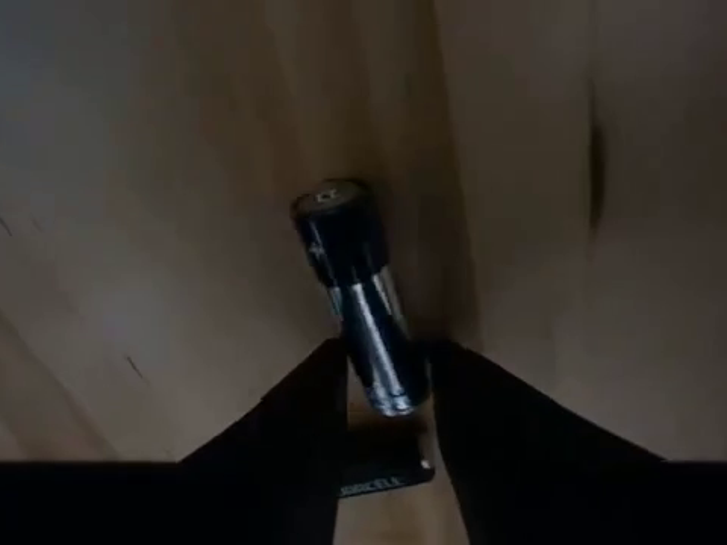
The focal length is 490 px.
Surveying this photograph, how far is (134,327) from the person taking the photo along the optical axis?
0.104 meters

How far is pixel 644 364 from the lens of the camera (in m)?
0.094

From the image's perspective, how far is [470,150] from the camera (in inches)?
2.95

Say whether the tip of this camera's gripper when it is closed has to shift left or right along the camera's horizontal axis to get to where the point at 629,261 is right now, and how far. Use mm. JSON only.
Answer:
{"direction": "right", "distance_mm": 37}

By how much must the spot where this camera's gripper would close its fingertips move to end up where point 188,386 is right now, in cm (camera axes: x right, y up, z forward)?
(-4.8, -0.7, 0.3)

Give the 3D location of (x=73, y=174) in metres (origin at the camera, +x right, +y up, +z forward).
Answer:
(-0.052, 0.017, 0.085)

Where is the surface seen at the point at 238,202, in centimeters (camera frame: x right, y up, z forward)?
(-2.2, 1.2, 8.5)

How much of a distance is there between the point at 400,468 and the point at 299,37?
89 millimetres

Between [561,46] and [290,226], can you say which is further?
[290,226]

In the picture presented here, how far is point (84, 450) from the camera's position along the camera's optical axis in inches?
5.23

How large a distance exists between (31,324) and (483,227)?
10.0cm

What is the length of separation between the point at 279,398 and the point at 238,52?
52 mm

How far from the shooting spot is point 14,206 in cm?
9.1

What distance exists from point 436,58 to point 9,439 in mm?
150

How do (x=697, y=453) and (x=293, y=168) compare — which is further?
(x=697, y=453)

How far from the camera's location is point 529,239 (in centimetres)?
8.2

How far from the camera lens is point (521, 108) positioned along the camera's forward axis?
2.79 inches

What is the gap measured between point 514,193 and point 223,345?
66 mm

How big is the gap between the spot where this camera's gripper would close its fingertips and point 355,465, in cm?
2.5

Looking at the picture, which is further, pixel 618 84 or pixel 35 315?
pixel 35 315

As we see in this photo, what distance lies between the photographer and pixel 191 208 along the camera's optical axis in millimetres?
86

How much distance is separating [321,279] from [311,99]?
2.9 cm

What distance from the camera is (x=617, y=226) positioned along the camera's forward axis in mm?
79

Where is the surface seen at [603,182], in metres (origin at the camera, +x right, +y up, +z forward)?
(0.036, 0.014, 0.075)

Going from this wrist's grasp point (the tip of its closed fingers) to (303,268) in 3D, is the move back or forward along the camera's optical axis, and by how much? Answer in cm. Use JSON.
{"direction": "back", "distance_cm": 1.9}
